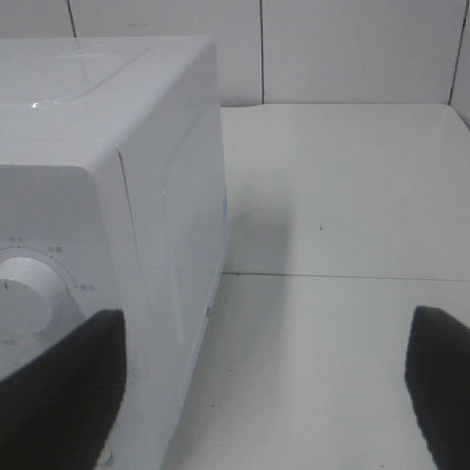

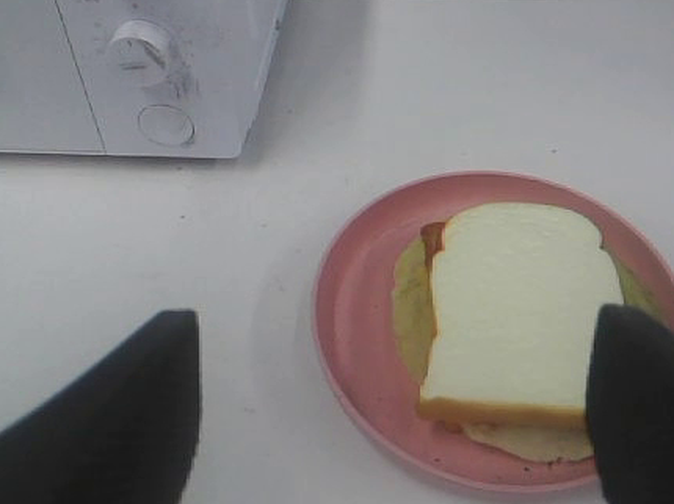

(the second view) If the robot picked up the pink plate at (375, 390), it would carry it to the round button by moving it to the left in the frame.
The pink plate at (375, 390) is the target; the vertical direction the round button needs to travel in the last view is down.
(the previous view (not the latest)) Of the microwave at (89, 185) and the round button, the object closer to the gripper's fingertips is the microwave.
